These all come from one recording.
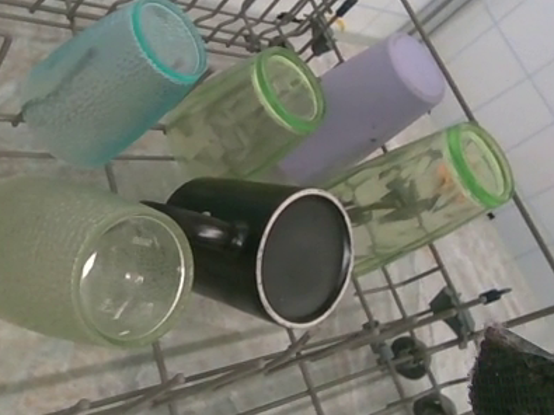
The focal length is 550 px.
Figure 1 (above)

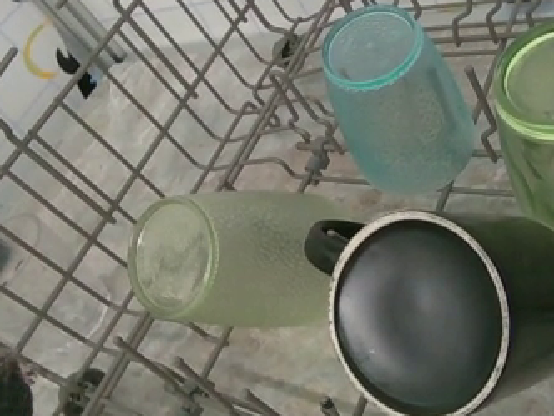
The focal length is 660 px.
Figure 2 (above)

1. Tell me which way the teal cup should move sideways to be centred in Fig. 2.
left
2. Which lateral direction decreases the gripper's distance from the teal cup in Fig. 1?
left
